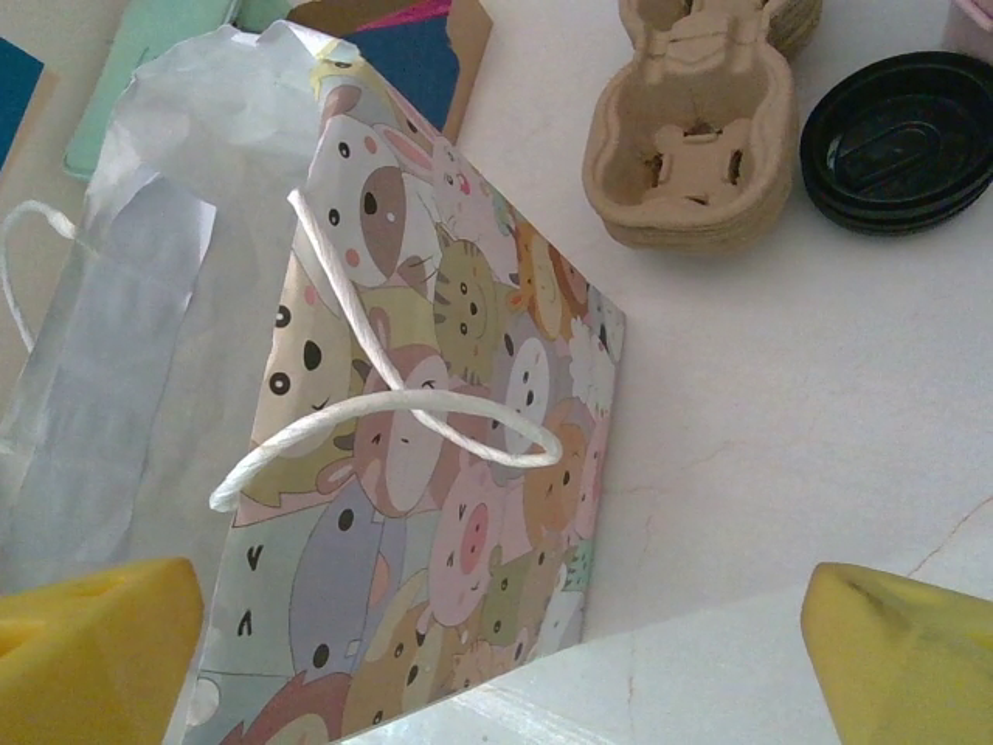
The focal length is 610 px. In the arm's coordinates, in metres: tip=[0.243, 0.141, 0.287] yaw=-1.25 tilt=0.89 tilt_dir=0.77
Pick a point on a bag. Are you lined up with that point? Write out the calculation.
Bag: at (405, 559)
Where the gripper would land, going straight down: (738, 573)
Gap right in the image ≈ -0.074 m
Gap up in the image ≈ 0.005 m
Image right, in the arm's axes = (cos(yaw), sin(yaw)) = (cos(-1.25), sin(-1.25)) = (0.315, -0.949)
Image up, in the arm's axes = (-sin(yaw), cos(yaw)) = (0.949, 0.315)
Move = gap right × image right + gap up × image up = -0.074 × (0.315, -0.949) + 0.005 × (0.949, 0.315) = (-0.019, 0.072) m
Target = tip + move = (0.243, 0.141) + (-0.019, 0.072) = (0.224, 0.213) m
Distance to move = √((-0.019)² + 0.072²) = 0.074 m
Lined up (within 0.02 m)? 0.074 ≥ 0.02, so no
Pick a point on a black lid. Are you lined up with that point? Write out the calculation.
Black lid: at (897, 140)
Where the gripper would land, going straight down: (738, 573)
Gap right in the image ≈ 0.106 m
Gap up in the image ≈ 0.219 m
Image right, in the arm's axes = (cos(yaw), sin(yaw)) = (cos(-1.25), sin(-1.25)) = (0.315, -0.949)
Image up, in the arm's axes = (-sin(yaw), cos(yaw)) = (0.949, 0.315)
Move = gap right × image right + gap up × image up = 0.106 × (0.315, -0.949) + 0.219 × (0.949, 0.315) = (0.241, -0.032) m
Target = tip + move = (0.243, 0.141) + (0.241, -0.032) = (0.484, 0.109) m
Distance to move = √(0.241² + (-0.032)²) = 0.243 m
Lined up (within 0.02 m)? 0.243 ≥ 0.02, so no
